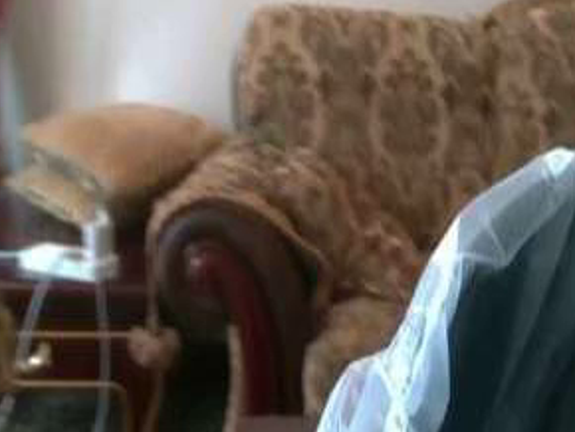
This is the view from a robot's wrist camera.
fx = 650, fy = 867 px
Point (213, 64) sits 217 cm from the camera.
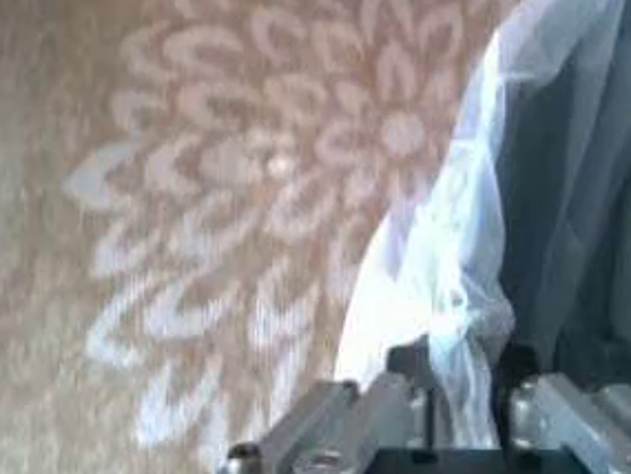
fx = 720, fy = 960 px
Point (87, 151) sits 54 cm from the camera.
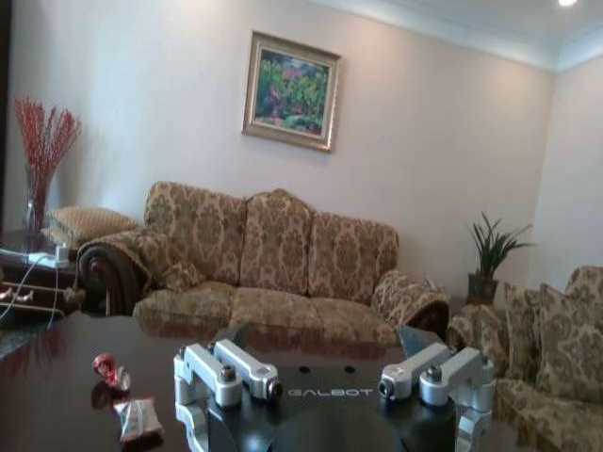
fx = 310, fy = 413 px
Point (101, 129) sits 246 cm from the camera.
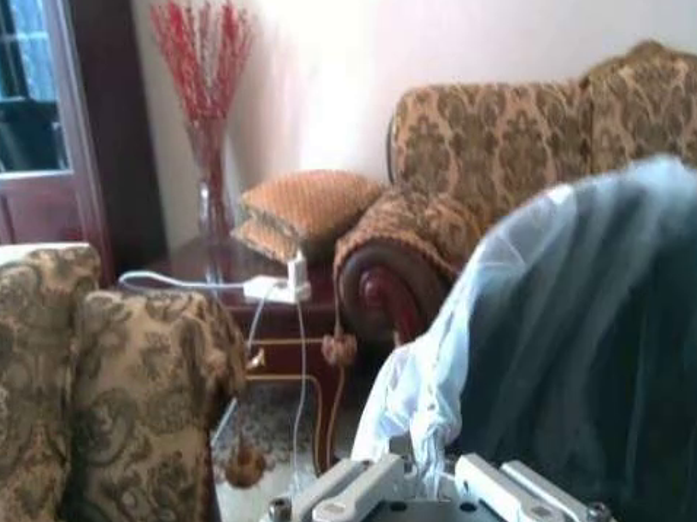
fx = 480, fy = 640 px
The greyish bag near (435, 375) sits 18 cm from the camera.
